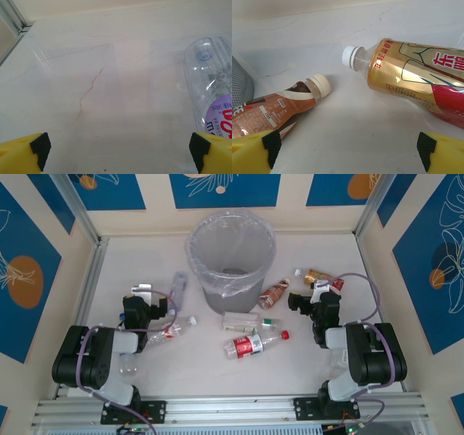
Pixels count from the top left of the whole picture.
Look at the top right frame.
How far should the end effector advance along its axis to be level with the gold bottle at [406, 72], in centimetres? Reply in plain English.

For the fingertips to be even with the gold bottle at [406, 72], the arm must advance 5.5 centimetres.

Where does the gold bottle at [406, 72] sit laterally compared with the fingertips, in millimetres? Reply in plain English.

The off-center distance of the gold bottle at [406, 72] from the gripper centerline is 53 millimetres right.

